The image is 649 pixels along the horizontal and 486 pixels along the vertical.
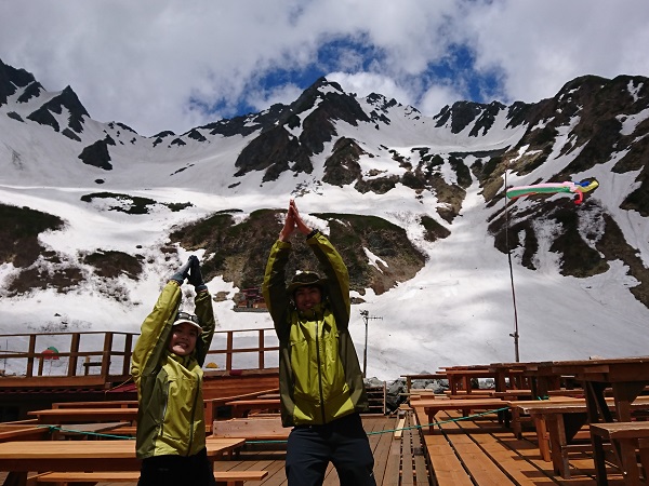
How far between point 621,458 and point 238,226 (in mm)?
59472

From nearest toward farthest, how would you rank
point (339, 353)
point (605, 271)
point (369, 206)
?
1. point (339, 353)
2. point (605, 271)
3. point (369, 206)

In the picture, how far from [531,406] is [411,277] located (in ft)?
166

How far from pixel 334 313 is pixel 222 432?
4096 mm

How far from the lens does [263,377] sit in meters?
13.6

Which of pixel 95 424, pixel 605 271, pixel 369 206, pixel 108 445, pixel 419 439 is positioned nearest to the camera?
pixel 108 445

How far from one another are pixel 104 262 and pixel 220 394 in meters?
43.7

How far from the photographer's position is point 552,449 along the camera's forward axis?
4785 mm

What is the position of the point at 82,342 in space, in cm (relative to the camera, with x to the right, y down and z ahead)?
(-1743, 724, 3616)

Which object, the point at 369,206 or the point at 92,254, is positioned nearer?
the point at 92,254

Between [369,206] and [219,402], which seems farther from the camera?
[369,206]

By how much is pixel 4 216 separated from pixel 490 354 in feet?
180

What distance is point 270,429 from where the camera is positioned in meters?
6.74

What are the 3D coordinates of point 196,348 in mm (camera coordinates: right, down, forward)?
(-963, 796, 3735)

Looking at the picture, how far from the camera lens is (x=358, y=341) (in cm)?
3330

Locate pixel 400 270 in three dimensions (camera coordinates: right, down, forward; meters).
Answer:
(8.85, 3.20, 56.16)

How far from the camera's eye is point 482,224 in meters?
67.3

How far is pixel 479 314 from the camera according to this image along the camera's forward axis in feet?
127

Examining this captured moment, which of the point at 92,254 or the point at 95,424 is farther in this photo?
the point at 92,254

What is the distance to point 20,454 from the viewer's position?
3732 mm

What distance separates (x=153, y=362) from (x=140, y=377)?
0.12 m

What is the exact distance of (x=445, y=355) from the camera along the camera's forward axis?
3133cm

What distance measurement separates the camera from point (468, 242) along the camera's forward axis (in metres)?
61.8
